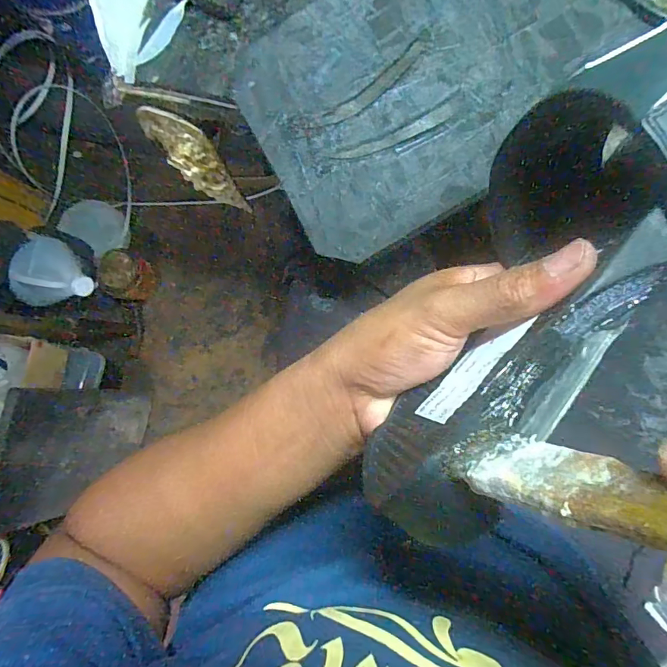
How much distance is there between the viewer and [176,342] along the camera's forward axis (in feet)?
1.26

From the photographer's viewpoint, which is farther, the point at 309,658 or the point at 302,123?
the point at 302,123

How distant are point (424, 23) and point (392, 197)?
6.00 inches

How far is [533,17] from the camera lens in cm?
34.9

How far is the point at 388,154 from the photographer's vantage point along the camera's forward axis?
367mm

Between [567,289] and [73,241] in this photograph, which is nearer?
[567,289]

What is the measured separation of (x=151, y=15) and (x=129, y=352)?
13.10 inches

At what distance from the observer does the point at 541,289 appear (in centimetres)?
16.6

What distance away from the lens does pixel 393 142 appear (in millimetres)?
367

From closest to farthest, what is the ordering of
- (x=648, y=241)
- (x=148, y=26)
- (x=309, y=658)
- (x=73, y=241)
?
(x=648, y=241), (x=309, y=658), (x=73, y=241), (x=148, y=26)

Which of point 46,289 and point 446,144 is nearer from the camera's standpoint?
point 46,289

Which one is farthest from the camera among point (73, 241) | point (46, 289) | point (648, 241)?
point (73, 241)

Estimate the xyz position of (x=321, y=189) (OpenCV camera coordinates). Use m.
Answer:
(-0.010, -0.123, 0.372)

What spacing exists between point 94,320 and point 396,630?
0.27 meters

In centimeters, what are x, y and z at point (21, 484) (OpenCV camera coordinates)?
(-17.7, 8.6, 24.5)

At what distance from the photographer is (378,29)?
37.3 cm

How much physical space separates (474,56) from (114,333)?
0.37 m

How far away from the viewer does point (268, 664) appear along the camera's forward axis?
0.589ft

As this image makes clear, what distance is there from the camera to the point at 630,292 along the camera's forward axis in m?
0.15

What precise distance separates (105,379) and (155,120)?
29.2 cm

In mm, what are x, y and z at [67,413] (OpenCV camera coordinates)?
(-178, 54, 290)

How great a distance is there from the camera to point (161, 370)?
0.38 m
